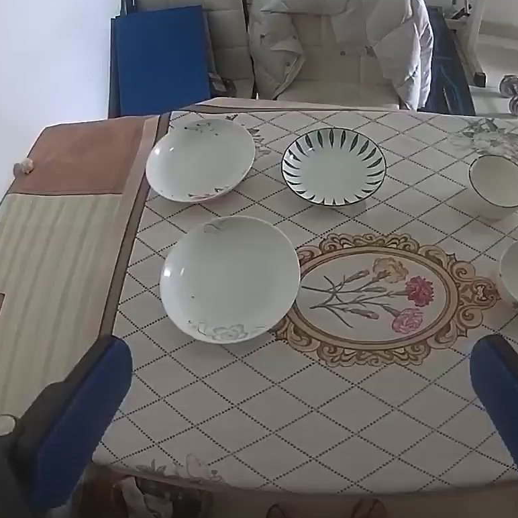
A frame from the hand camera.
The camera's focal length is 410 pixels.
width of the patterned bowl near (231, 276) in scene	21.4 cm
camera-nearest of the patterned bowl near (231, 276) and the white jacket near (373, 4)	The patterned bowl
